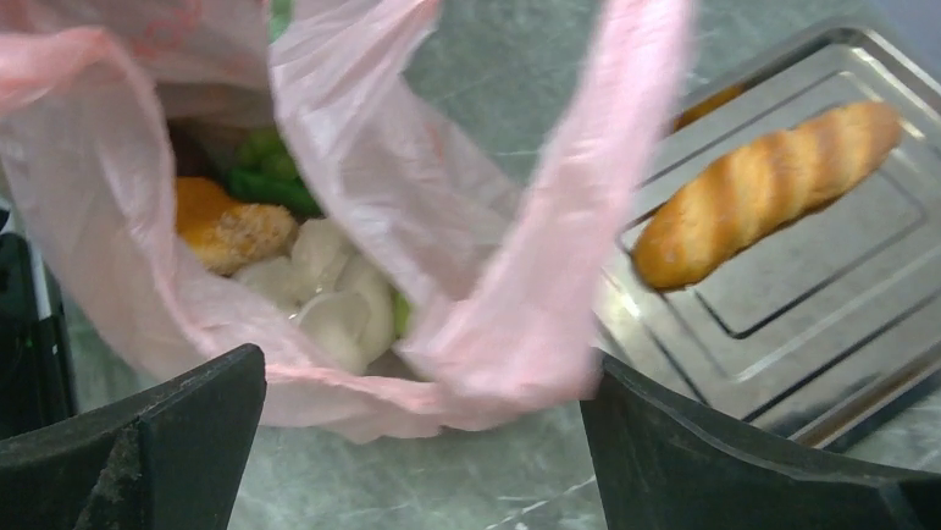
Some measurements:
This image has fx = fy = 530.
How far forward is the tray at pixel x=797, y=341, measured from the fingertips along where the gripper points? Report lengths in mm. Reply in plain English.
122 mm or so.
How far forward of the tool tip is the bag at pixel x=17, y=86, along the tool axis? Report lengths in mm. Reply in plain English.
About 56 mm.
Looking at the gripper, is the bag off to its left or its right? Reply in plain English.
The bag? left.
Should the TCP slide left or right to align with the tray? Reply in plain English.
From what I can see, right.
